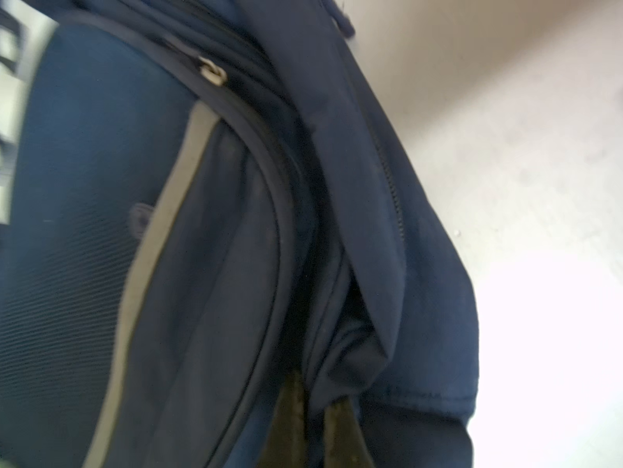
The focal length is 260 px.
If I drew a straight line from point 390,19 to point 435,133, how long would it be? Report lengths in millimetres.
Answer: Best guess: 56mm.
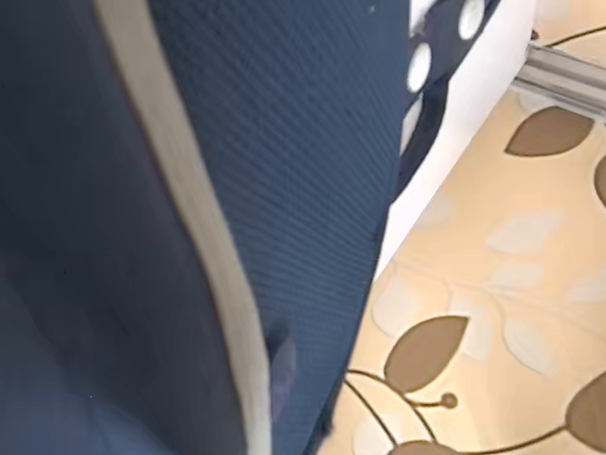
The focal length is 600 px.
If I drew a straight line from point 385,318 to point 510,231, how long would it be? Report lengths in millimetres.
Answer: Best guess: 162mm.
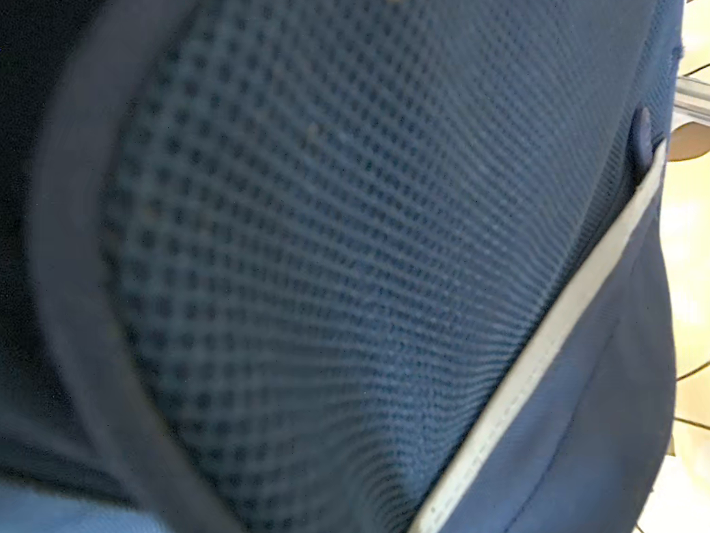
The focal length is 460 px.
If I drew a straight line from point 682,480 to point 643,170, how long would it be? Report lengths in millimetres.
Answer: Best guess: 606mm.
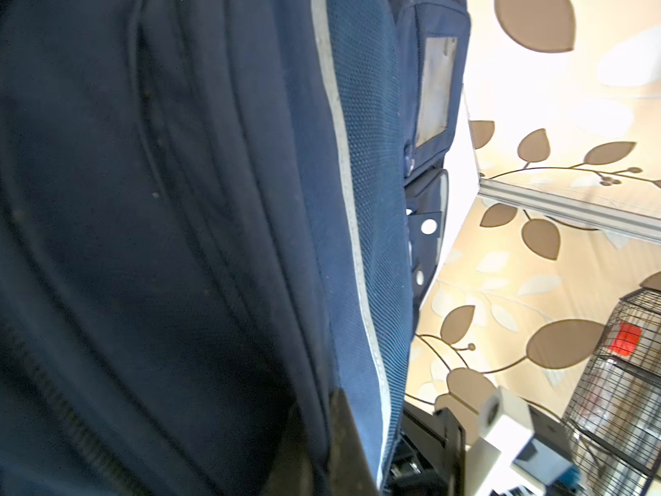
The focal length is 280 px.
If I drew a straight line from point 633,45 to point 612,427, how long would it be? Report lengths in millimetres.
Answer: Best guess: 515mm.
